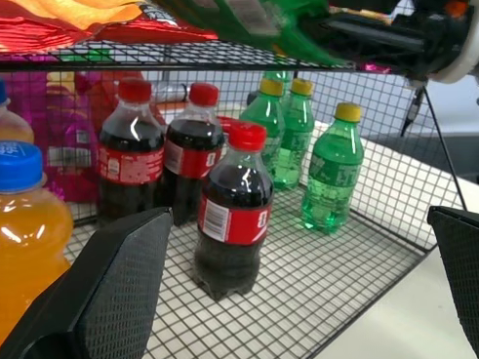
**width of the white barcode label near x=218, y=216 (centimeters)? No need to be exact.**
2

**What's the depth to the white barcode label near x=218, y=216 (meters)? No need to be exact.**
0.30

